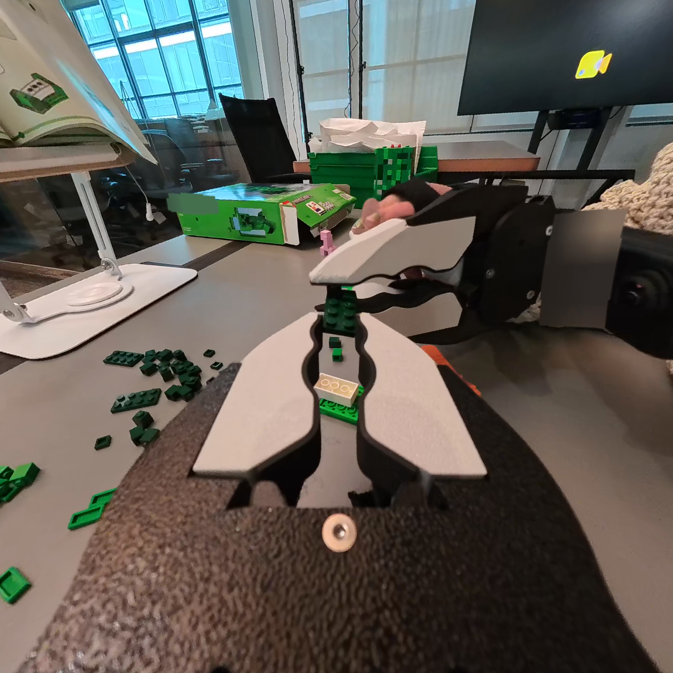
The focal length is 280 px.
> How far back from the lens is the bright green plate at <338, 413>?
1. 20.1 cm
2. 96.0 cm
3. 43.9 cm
1. 20.1 cm
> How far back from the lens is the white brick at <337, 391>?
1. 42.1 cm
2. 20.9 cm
2. 20.9 cm
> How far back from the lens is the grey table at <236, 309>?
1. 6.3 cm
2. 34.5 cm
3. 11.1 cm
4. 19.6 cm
2. 34.5 cm
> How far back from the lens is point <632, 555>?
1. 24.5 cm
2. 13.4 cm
2. 13.4 cm
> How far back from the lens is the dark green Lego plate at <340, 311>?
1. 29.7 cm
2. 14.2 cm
2. 14.2 cm
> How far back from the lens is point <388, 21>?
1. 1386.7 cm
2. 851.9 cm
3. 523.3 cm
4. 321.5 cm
4. 321.5 cm
